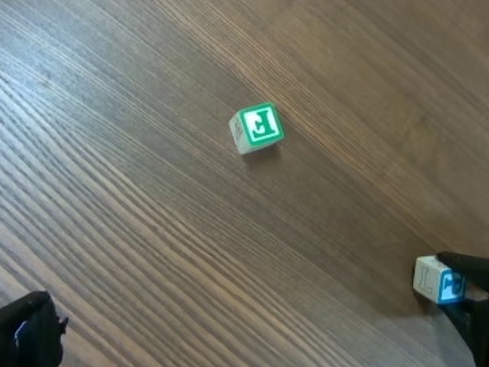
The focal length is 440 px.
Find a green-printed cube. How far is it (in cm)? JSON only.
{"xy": [254, 123], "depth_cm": 33.1}
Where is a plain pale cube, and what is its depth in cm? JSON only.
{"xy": [438, 282], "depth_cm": 35.8}
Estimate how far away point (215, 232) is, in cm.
33.7
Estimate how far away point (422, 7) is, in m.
0.445
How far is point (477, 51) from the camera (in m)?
0.458
